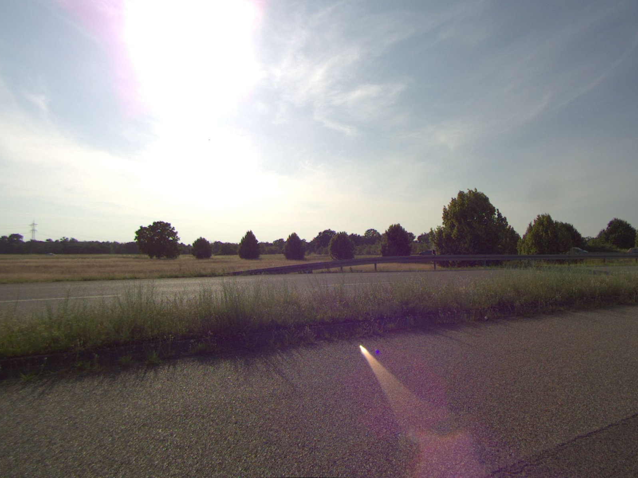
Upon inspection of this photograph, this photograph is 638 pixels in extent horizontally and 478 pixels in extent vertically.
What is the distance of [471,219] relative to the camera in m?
27.6

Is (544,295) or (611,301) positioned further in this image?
(611,301)

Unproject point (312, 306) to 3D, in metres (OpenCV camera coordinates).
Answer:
(-0.13, 1.17, 6.99)

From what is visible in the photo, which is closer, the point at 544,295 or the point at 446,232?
the point at 544,295

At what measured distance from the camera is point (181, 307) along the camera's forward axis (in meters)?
5.86

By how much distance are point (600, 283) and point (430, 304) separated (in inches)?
248

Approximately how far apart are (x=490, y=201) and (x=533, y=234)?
1548 centimetres

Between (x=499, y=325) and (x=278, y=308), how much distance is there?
388 centimetres

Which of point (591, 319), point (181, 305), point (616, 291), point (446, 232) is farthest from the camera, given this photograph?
point (446, 232)

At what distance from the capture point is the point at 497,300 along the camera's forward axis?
8.54m

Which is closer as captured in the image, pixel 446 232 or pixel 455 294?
pixel 455 294

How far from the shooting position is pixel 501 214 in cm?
2877

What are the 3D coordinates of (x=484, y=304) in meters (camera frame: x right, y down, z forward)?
(3.40, 1.31, 8.16)

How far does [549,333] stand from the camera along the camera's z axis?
256 inches

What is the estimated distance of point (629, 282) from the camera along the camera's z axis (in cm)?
1137

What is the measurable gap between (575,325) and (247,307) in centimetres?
589

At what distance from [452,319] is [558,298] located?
3.74 meters

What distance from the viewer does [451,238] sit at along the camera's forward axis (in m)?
29.0

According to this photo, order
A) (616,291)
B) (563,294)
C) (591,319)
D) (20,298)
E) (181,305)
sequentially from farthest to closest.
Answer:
(616,291) → (563,294) → (20,298) → (591,319) → (181,305)

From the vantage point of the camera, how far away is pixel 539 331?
6571mm

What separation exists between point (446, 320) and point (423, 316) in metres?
0.52

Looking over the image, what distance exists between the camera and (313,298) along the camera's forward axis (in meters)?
7.25

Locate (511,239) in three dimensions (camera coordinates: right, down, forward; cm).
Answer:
(3158, 5, 6534)
